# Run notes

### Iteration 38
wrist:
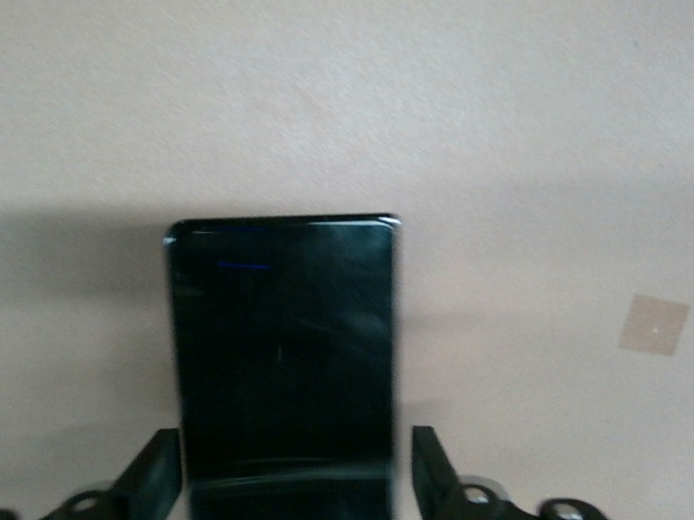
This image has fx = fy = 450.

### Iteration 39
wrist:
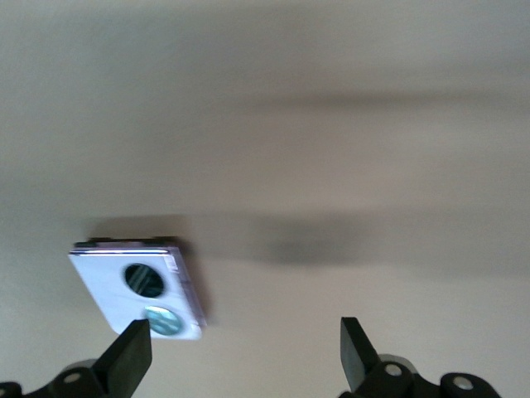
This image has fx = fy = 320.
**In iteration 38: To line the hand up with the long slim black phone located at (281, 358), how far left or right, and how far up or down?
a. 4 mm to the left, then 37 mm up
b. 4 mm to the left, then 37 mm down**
a

